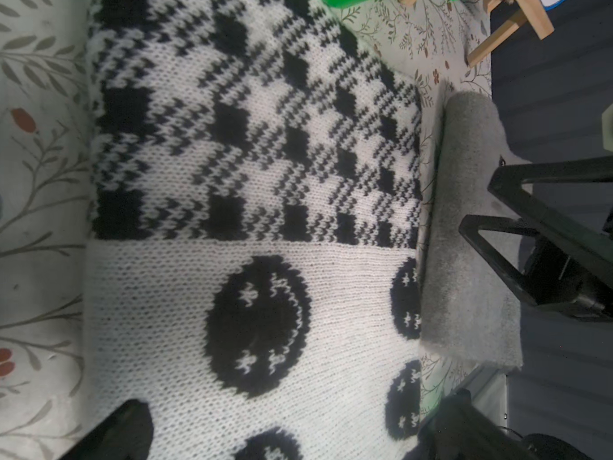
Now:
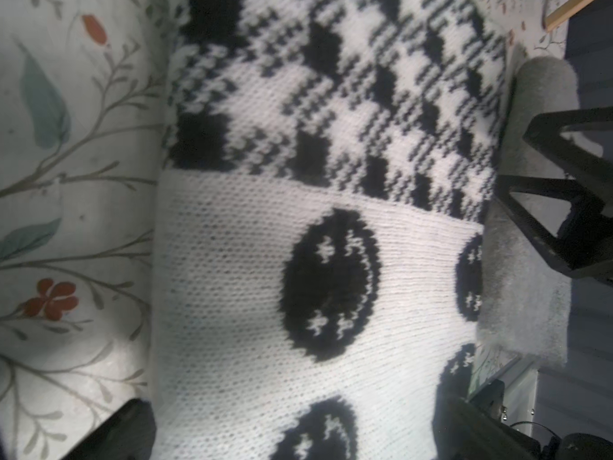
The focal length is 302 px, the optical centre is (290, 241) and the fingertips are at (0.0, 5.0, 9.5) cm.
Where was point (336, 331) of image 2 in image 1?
[268, 367]
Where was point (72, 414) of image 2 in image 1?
out of view
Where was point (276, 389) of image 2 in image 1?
[208, 429]
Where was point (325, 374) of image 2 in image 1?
[260, 408]
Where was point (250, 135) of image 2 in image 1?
[163, 205]
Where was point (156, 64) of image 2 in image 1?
[84, 143]
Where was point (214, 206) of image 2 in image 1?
[133, 269]
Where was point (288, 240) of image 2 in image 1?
[209, 291]
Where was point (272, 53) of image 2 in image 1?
[179, 135]
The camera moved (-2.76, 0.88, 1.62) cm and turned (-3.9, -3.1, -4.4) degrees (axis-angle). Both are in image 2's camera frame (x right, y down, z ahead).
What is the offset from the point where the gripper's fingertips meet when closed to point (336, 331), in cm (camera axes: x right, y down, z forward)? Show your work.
Same point in image 1: (268, 367)
Lens distortion: small
With the camera's turn undone = (268, 367) rotated by (3.9, 3.1, 4.4) degrees = (276, 342)
Parallax in x = 276 - 336 = -60 px
Pixels from centre = 276 - 290 = -14 px
Depth = (focal length × move right - pixels from centre × move ahead) / parallax = (302 × (-2.76) - (-14) × 1.62) / (-60) = (-833.52 - (-22.68)) / (-60) = -810.84 / (-60) = 13.5 cm
Right of the camera ≈ 2.1 cm
Down from the camera ≈ 3.8 cm
Offset = (right, down, depth) - fingertips = (2.1, 3.8, 13.5) - (0.0, 5.0, 9.5) = (2.1, -1.2, 4.0) cm
Would the fingertips close on that exact spot? no
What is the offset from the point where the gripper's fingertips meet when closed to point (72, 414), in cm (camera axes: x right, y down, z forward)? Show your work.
Same point in image 1: out of view, so can't triangulate
Depth ≈ 11.8 cm
Right of the camera ≈ -8.5 cm
Down from the camera ≈ 6.4 cm
Offset = (right, down, depth) - fingertips = (-8.5, 6.4, 11.8) - (0.0, 5.0, 9.5) = (-8.5, 1.4, 2.3) cm
Would the fingertips close on that exact spot? no
